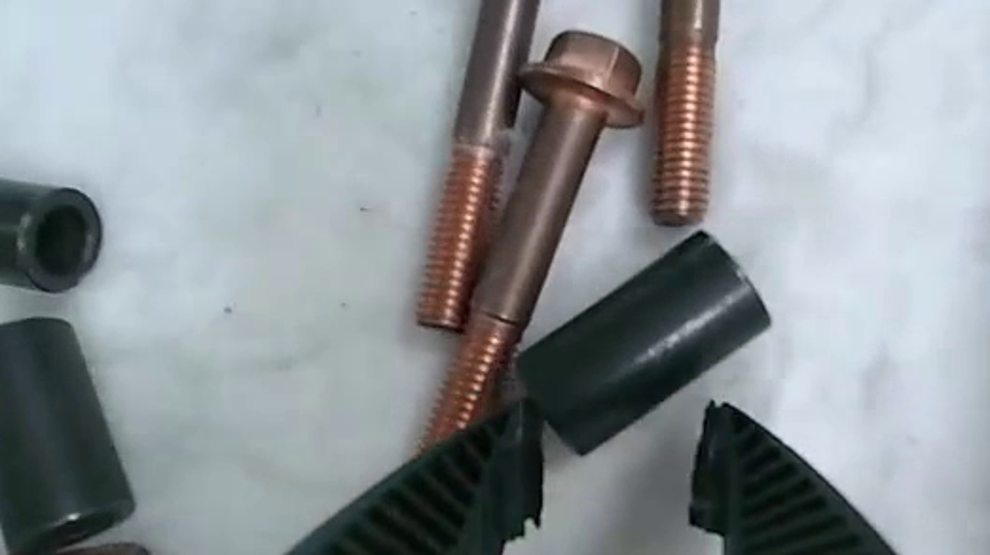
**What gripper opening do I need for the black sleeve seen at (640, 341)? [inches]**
I'd put it at 0.8 in.

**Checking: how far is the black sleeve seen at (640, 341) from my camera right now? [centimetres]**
Roughly 13.7 cm from the viewpoint.

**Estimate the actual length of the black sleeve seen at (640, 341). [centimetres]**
It's 4.0 cm long.

